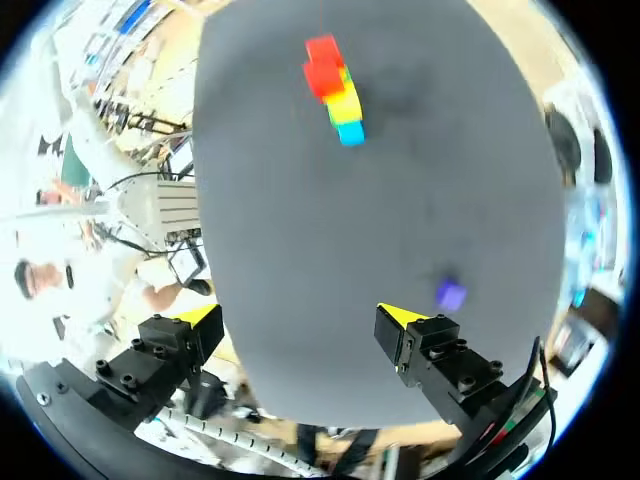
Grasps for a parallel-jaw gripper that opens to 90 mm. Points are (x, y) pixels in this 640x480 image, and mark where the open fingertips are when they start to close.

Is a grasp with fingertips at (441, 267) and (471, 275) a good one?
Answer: No

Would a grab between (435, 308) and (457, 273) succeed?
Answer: Yes

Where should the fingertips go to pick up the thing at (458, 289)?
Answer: [[439, 309], [456, 272]]

